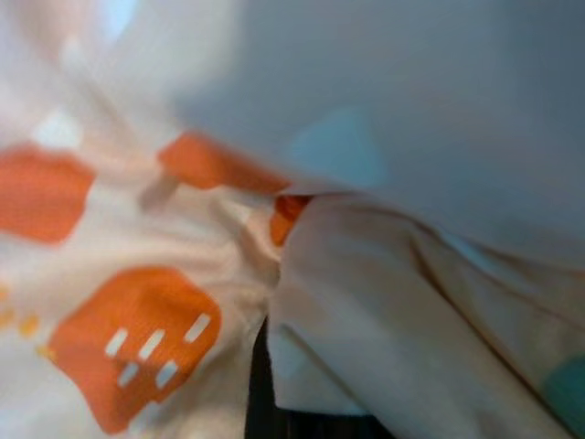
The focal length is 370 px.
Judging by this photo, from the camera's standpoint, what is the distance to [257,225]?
95 millimetres

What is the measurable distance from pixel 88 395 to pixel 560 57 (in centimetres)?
13.9

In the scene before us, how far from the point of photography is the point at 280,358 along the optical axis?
0.210 ft

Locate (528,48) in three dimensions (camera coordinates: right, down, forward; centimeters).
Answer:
(5.8, -4.1, 9.2)

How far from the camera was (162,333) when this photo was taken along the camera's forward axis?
3.44 inches

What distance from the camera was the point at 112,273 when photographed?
90mm

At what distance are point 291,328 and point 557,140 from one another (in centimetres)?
8.2

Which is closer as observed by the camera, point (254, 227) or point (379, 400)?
point (379, 400)

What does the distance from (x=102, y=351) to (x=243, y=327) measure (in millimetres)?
33

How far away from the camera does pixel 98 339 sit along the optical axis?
0.289ft

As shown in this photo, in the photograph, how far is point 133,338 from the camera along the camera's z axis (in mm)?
87

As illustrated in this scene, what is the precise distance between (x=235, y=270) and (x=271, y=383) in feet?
0.121

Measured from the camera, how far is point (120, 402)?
0.087 m

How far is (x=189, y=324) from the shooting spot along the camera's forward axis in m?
0.089

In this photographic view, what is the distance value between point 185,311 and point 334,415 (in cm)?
4.5

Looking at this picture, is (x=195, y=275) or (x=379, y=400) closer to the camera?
(x=379, y=400)

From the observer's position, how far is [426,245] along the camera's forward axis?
77 millimetres

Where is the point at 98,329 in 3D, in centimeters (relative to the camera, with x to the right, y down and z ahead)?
(-4.6, 2.7, 8.8)

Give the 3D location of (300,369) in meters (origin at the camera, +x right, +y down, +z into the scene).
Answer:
(0.001, 0.026, 0.064)

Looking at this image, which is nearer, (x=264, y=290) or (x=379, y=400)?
(x=379, y=400)

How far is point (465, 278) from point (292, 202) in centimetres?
4.3
